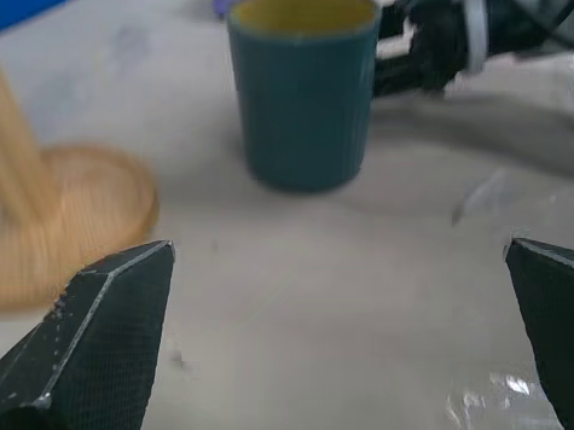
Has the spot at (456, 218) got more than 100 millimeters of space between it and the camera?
Yes.
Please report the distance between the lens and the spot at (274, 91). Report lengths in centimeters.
23.8 centimeters.
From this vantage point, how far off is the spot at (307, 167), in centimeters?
26.5 centimeters.
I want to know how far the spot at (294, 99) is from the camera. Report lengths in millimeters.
238 millimeters.
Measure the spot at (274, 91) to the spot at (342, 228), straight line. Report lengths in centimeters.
7.8 centimeters.
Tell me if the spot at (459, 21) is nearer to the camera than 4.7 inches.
No.
